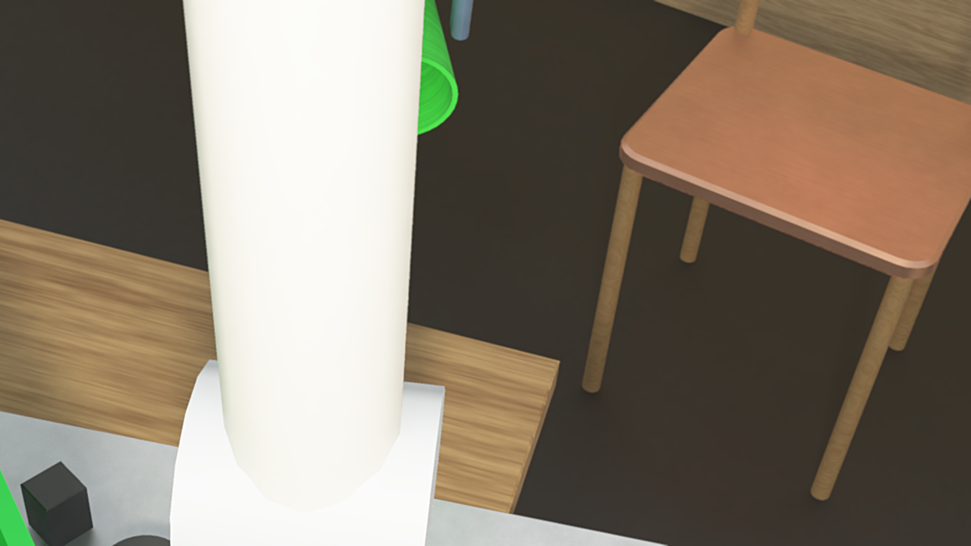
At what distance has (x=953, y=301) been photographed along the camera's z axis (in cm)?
234.4

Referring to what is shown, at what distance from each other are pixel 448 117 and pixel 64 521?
74.10 inches

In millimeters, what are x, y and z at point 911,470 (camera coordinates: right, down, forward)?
(642, 298, 2038)

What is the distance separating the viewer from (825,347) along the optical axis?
2227mm

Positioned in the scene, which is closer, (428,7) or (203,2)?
(203,2)

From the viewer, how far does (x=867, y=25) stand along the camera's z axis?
281.8cm

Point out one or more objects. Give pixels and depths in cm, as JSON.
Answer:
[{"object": "block", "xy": [57, 505], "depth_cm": 80.1}]

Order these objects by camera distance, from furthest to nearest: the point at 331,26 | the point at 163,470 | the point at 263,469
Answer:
the point at 163,470
the point at 263,469
the point at 331,26

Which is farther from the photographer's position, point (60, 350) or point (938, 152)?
point (938, 152)

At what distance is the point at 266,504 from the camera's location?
2.053ft

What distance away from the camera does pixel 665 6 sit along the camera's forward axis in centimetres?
303.1

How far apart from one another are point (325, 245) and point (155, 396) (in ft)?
1.51

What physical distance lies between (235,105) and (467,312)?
1.76m

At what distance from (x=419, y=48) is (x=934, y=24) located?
2489 millimetres

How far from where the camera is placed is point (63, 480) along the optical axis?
2.670 feet

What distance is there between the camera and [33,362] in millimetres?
939

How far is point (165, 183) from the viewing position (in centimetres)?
240.4

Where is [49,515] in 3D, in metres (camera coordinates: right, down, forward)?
(-0.258, 0.143, 0.800)
